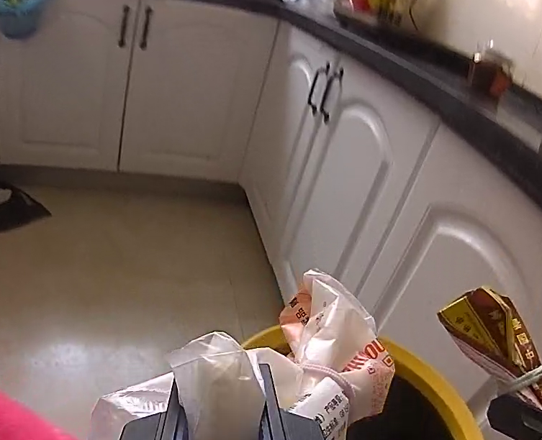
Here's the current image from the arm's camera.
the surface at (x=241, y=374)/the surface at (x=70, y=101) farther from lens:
surface at (x=70, y=101)
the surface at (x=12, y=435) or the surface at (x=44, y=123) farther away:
surface at (x=44, y=123)
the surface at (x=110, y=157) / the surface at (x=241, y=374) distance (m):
1.41
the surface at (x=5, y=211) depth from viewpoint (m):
1.22
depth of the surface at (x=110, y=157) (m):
1.38
